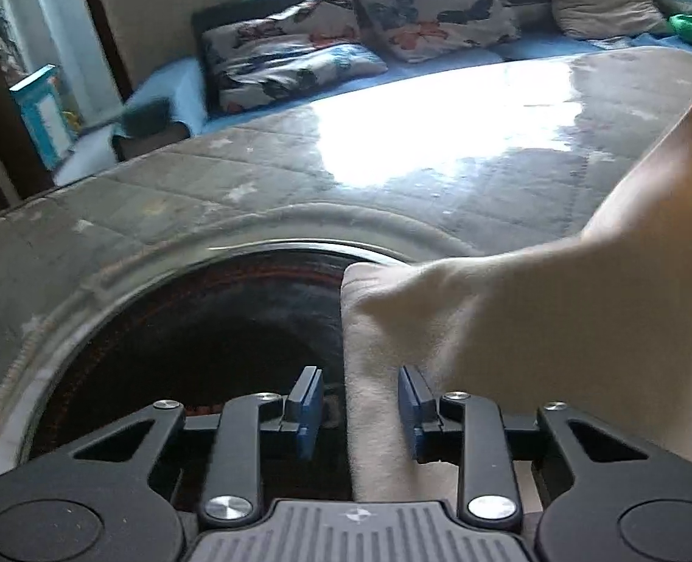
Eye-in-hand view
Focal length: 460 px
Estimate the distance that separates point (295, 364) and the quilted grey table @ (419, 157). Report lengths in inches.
about 7.1 inches
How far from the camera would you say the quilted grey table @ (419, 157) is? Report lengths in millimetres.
about 306 millimetres
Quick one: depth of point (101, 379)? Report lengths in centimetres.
about 21.2 centimetres
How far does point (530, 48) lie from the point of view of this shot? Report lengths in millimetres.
about 1487 millimetres
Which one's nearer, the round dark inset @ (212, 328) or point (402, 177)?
the round dark inset @ (212, 328)
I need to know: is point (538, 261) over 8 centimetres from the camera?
yes
